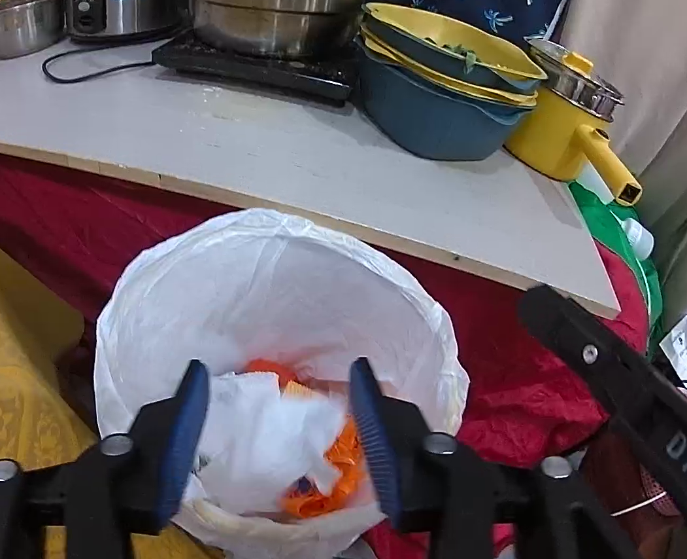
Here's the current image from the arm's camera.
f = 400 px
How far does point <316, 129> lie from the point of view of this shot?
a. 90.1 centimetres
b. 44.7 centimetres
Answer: b
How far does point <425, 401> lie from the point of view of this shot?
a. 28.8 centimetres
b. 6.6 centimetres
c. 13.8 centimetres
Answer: a
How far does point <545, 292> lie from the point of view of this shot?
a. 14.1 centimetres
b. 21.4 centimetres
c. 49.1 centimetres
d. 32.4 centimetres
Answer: a
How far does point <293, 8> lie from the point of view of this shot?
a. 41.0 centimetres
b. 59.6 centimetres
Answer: a
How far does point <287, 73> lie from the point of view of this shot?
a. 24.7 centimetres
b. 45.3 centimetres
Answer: b
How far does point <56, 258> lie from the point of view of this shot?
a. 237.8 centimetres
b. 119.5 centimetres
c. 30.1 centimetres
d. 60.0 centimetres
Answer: d
